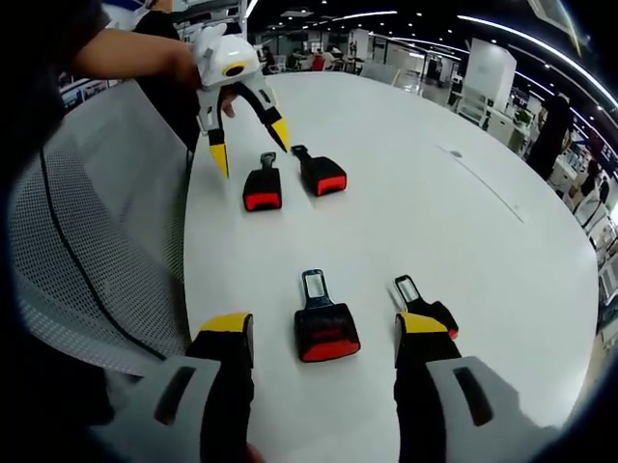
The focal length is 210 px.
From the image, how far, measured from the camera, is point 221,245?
22.9 centimetres

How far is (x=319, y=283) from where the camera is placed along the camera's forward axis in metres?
0.196

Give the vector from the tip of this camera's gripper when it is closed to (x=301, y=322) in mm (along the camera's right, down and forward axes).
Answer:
(-16, 12, 29)

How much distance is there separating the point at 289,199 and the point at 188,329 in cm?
21.5

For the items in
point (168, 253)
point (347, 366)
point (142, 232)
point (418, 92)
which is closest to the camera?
point (347, 366)

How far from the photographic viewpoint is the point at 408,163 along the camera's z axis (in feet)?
1.260

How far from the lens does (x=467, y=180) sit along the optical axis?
0.370 metres

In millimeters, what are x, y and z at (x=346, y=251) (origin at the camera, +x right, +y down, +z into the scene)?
(34, 23, 231)

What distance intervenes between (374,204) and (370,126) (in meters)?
0.338

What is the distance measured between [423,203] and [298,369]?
0.960ft

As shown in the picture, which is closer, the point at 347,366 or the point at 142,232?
the point at 347,366

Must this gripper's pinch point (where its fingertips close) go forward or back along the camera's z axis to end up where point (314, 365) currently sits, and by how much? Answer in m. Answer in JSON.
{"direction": "forward", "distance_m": 0.023}

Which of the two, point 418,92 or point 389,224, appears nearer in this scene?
point 389,224

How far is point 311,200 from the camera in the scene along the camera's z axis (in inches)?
11.33

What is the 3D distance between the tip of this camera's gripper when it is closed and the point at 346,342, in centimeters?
3.7

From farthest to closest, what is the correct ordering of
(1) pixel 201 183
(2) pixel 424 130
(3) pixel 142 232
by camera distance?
(2) pixel 424 130 > (1) pixel 201 183 > (3) pixel 142 232

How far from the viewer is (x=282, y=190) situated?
30.1cm

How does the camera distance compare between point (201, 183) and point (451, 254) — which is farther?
point (201, 183)

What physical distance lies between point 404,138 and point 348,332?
51.8 centimetres

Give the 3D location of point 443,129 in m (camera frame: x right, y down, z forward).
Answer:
(0.484, -0.387, 0.602)

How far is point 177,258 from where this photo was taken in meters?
0.225

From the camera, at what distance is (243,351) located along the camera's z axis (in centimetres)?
7.3

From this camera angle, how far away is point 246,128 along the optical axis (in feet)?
1.575

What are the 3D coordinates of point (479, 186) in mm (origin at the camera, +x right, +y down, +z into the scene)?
(382, -104, 361)

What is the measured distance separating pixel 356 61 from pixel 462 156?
4648 mm

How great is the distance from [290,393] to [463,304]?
0.207m

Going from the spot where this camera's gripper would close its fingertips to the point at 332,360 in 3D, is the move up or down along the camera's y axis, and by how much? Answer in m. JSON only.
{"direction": "down", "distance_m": 0.050}
